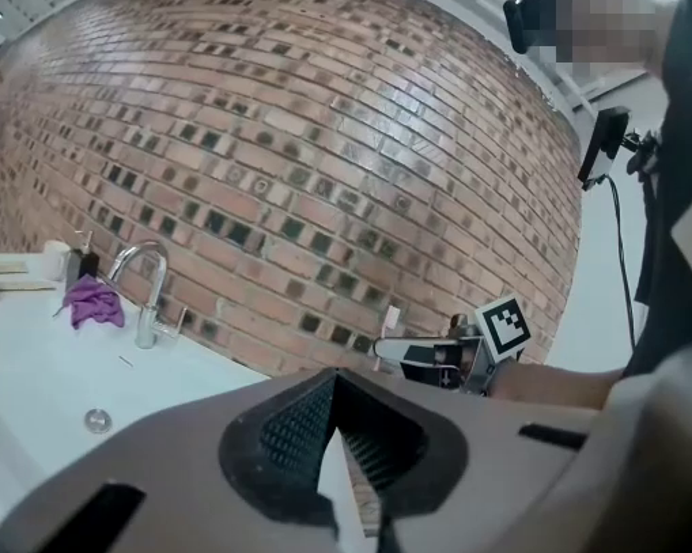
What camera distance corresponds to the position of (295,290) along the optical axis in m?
0.47

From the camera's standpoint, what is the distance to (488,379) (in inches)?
8.12

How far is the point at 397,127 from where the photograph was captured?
478 millimetres

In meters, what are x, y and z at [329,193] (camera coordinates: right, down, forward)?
(-0.037, -0.197, 0.462)

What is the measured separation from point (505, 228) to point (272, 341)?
76.4cm

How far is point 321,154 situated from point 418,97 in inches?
14.69

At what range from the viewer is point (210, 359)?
424mm

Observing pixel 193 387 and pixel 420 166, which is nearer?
pixel 193 387

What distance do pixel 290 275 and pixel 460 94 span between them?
2.653 ft

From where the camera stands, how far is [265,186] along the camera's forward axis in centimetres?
43.3

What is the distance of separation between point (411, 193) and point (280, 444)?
55.2 centimetres

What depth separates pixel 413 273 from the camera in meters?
0.52

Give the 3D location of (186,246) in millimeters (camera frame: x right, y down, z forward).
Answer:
(-380, -69, 410)

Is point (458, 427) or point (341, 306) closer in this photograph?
point (458, 427)

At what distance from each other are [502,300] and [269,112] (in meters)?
0.62

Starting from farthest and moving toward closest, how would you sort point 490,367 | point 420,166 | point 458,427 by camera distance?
1. point 420,166
2. point 490,367
3. point 458,427

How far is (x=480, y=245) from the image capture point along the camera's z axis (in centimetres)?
55.3

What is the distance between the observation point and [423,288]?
1.733 ft

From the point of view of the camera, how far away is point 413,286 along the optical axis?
52.2cm

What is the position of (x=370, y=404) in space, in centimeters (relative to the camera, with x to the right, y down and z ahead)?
(1.1, 5.4, 8.0)

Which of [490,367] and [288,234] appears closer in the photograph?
[490,367]

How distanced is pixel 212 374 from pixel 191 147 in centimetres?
56.6

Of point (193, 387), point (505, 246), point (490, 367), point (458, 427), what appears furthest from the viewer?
point (505, 246)
